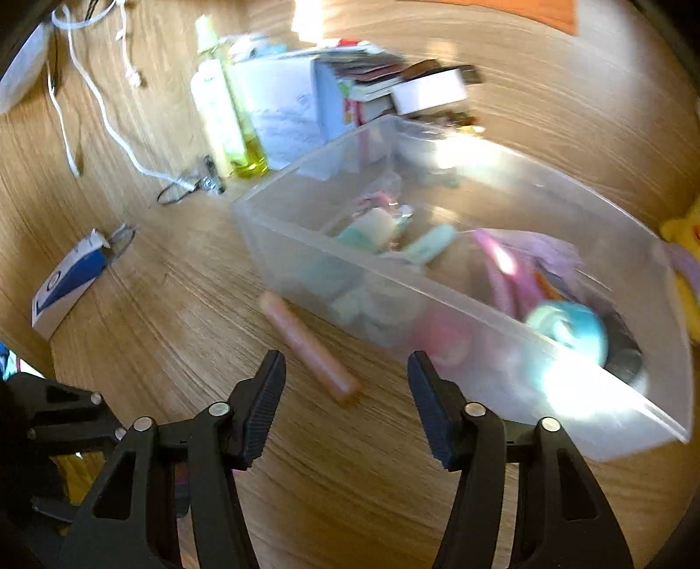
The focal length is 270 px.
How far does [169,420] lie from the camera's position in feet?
0.419

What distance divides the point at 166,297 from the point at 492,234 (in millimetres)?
254

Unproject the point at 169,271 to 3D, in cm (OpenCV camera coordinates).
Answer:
(-16.0, -1.7, 21.0)

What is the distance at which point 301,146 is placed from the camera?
0.255 m

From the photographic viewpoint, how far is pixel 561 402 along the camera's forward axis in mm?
75

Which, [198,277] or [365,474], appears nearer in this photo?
[365,474]

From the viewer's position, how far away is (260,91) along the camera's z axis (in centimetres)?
21.2

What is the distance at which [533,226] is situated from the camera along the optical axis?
174 mm

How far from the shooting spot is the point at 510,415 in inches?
4.44

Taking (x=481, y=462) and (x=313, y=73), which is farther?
(x=313, y=73)

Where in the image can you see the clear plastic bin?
(565,385)

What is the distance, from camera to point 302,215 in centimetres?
15.9

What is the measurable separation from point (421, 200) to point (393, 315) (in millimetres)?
158

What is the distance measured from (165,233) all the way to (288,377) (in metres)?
0.228

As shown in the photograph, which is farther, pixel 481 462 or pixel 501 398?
pixel 501 398

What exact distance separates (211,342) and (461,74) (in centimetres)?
34.0

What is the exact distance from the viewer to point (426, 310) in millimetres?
90

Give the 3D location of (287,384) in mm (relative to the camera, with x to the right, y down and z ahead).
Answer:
(-32, 52, 142)
